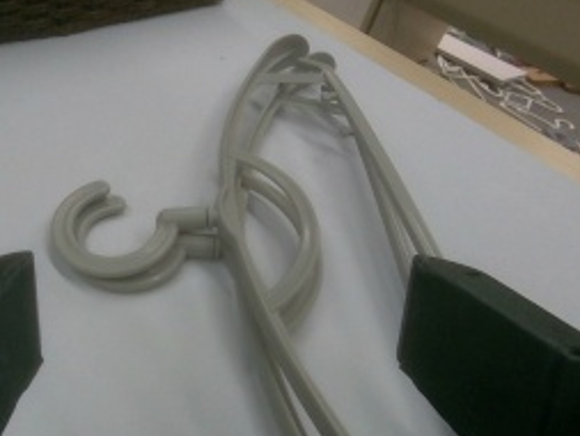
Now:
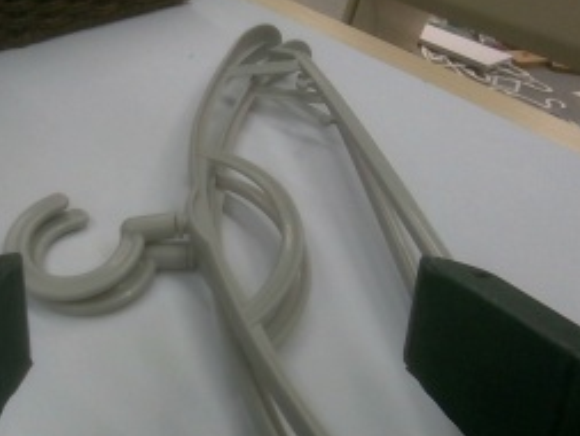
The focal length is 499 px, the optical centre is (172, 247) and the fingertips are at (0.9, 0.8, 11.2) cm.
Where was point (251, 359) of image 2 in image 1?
[268, 341]
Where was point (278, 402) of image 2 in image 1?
[290, 381]
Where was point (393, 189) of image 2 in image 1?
[401, 201]
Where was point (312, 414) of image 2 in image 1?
[319, 391]
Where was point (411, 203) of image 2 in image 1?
[417, 215]
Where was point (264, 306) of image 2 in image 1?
[282, 297]
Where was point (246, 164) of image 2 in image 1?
[270, 167]
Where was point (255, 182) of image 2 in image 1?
[278, 185]
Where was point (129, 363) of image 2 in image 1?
[158, 337]
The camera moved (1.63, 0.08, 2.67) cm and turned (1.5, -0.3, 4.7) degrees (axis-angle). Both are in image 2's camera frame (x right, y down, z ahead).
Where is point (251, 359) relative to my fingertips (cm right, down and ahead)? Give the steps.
In image 1: (268, 341)
Lens distortion: small
Without the rotation = (268, 341) rotated by (-1.5, 0.3, -4.7) degrees = (279, 346)
Disparity in x = 279 - 251 = 28 px
Pixels from centre = 279 - 172 = 107 px
Depth = (focal length * move right - pixels from centre * move ahead) / disparity = (499 * 1.63 - 107 * 2.67) / 28 = (813.37 - 285.69) / 28 = 527.68 / 28 = 18.8 cm
Right of the camera = (x - centre x) * depth / focal length = (251 - 172) * 18.8 / 499 = 3.0 cm
Down from the camera = (y - centre y) * depth / focal length = (359 - 247) * 18.8 / 499 = 4.2 cm
From the fingertips = (right, down, depth) - fingertips = (3.0, 4.2, 18.8) - (0.9, 0.8, 11.2) = (2.1, 3.4, 7.6) cm
Between the fingers? no
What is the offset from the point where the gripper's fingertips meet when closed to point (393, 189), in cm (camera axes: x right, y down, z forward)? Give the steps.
In image 1: (401, 201)
Lens distortion: small
Without the rotation = (401, 201) rotated by (-1.5, 0.3, -4.7) degrees = (400, 195)
Disparity in x = 400 - 393 = 7 px, too small to triangulate
Depth by eye ~ 27.4 cm
Right of the camera = (x - centre x) * depth / focal length = (393 - 172) * 27.4 / 499 = 12.1 cm
Down from the camera = (y - centre y) * depth / focal length = (189 - 247) * 27.4 / 499 = -3.2 cm
From the fingertips = (right, down, depth) - fingertips = (12.1, -3.2, 27.4) - (0.9, 0.8, 11.2) = (11.2, -4.0, 16.2) cm
Between the fingers? no
